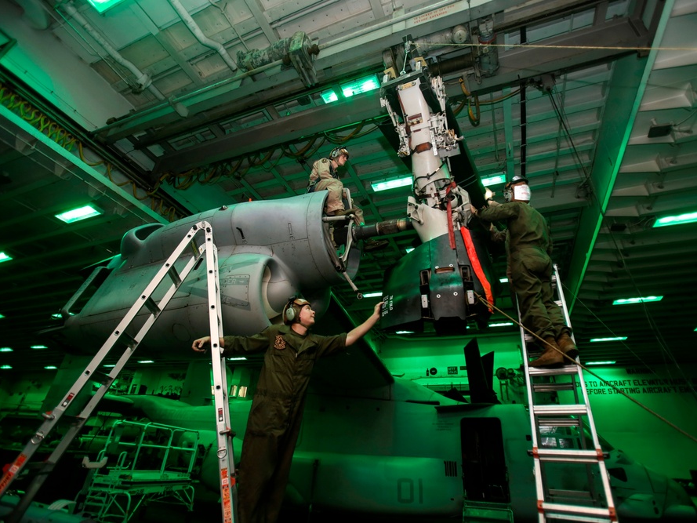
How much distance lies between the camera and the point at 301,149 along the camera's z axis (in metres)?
7.68

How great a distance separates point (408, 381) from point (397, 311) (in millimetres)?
4878

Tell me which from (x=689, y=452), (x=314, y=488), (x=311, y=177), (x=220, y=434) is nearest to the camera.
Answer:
(x=220, y=434)

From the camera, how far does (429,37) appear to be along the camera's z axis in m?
4.84

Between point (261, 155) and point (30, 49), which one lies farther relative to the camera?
point (261, 155)

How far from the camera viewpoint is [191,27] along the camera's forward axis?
5004 mm

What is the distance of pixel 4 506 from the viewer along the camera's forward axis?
9.73 feet

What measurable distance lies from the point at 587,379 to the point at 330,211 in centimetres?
1752

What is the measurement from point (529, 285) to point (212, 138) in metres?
7.21

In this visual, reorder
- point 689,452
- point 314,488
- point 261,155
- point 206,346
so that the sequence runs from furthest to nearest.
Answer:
point 689,452
point 261,155
point 314,488
point 206,346

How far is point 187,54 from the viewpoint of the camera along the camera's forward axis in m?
5.83

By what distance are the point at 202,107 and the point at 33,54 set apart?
251 centimetres

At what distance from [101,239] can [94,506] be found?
17.3 feet

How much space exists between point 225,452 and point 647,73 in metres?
6.50

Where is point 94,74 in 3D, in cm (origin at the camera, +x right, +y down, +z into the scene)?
(-478, -352, 633)

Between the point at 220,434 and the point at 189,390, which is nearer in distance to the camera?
the point at 220,434

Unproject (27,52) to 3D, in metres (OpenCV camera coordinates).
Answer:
(-5.04, -3.27, 5.30)

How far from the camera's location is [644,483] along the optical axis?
637cm

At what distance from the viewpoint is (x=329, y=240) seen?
14.1ft

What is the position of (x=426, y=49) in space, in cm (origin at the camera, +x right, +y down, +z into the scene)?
(119, -321, 493)

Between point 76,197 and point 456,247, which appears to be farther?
point 76,197

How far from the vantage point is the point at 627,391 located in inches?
602

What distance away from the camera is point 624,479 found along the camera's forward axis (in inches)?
257
